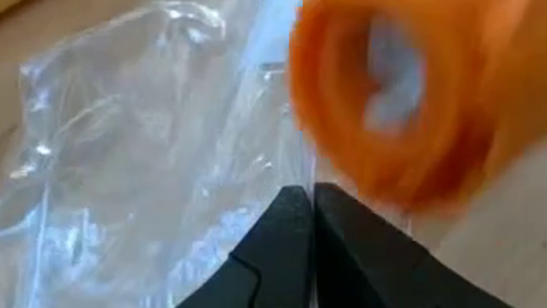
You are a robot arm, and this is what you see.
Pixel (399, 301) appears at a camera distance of 0.064 metres.
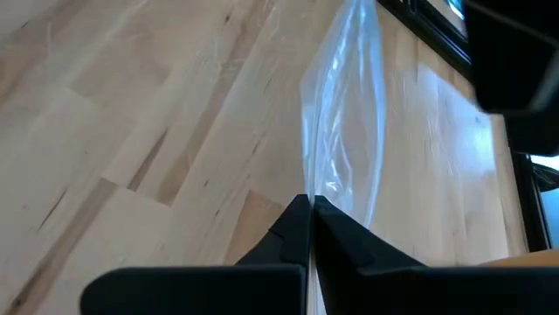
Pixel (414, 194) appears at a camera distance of 0.301 metres.
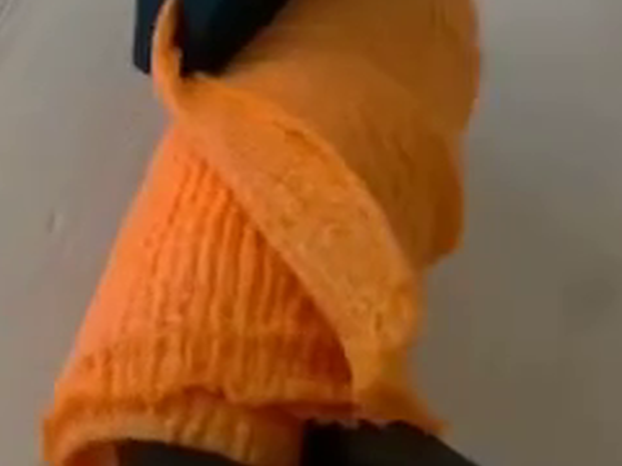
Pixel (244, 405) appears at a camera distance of 0.086 metres.
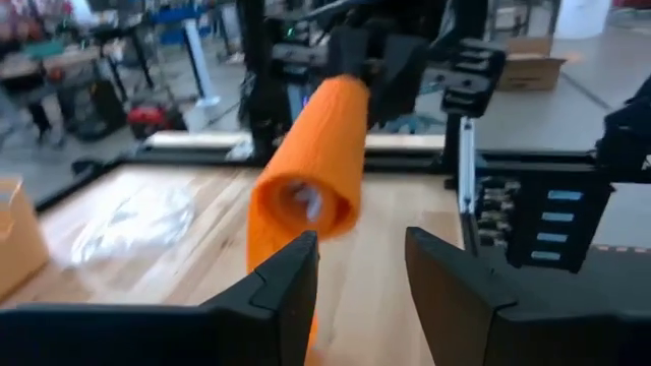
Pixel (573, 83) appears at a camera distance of 3.524 metres.
